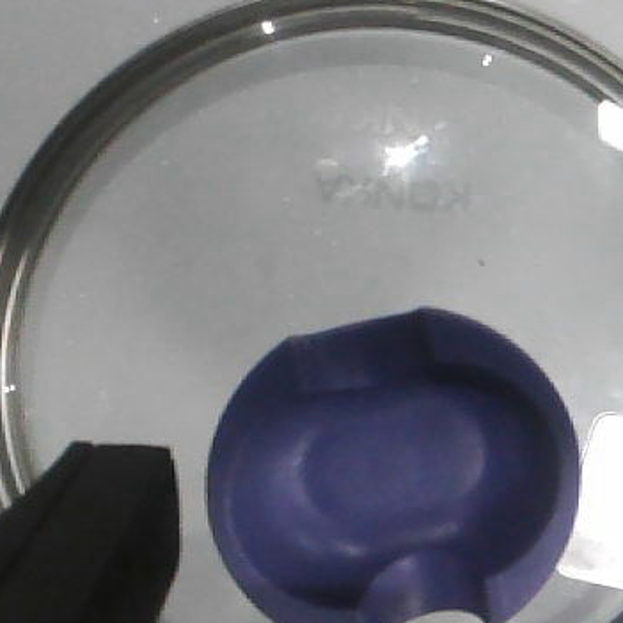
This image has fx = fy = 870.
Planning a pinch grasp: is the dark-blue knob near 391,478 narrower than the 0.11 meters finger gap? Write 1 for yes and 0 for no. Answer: 1
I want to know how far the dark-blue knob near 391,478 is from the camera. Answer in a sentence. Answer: Along the camera's viewing axis, the dark-blue knob near 391,478 is 151 millimeters out.
